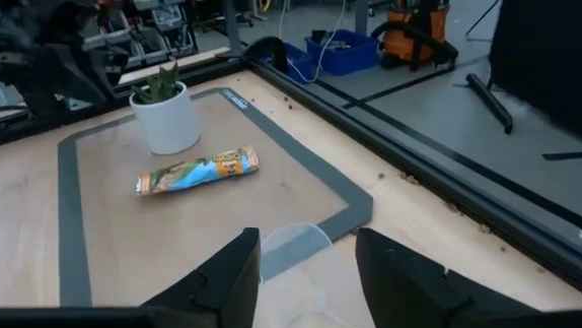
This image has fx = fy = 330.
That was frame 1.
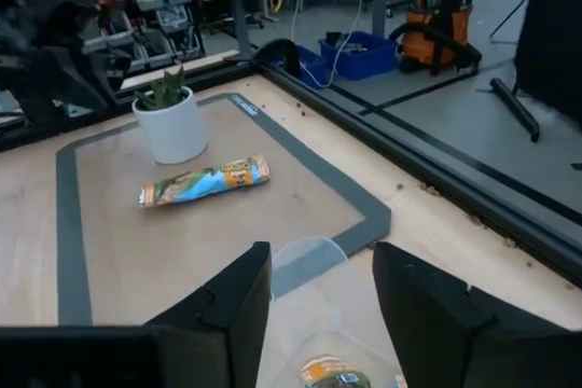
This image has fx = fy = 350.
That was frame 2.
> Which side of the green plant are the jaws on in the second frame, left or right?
right
